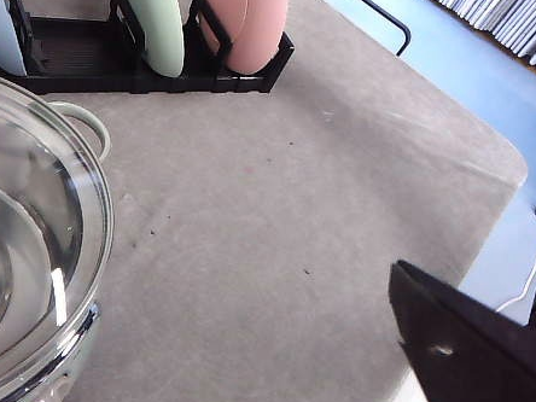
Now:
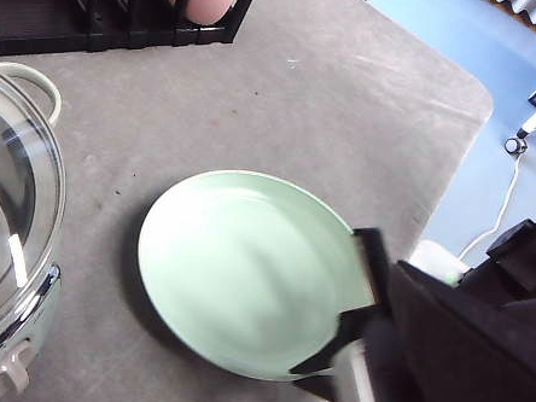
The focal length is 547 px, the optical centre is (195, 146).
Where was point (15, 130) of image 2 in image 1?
[68, 170]
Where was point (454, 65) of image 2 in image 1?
[489, 128]
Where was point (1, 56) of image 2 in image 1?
[50, 92]
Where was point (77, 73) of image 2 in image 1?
[120, 112]
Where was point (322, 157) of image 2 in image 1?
[354, 212]
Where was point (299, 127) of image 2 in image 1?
[332, 180]
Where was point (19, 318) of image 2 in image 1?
[60, 354]
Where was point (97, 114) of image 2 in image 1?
[136, 154]
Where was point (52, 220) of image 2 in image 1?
[98, 259]
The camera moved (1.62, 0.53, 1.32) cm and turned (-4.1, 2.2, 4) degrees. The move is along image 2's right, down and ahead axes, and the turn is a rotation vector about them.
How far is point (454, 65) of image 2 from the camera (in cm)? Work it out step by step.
Match in image 1: (489, 128)
Lens distortion: small
With the camera's turn undone = (489, 128) rotated by (4.1, -2.2, -4) degrees = (461, 70)
Shift in x = 461 − 454 = 7 px, too small to triangulate
Depth by eye ≈ 89.5 cm
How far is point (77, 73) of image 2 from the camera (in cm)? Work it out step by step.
Match in image 1: (120, 112)
Lens distortion: small
With the camera's turn undone = (120, 112) rotated by (4.1, -2.2, -4) degrees = (94, 78)
Shift in x = 94 − 77 = 17 px
Pixels from centre = 94 − 195 = -101 px
Depth = (focal length × move right − pixels from centre × move ahead) ÷ shift = (547 × 1.62 − (-101) × 1.32) ÷ 17 = (886.14 − (-133.32)) ÷ 17 = 1019.46 ÷ 17 = 60.0 cm
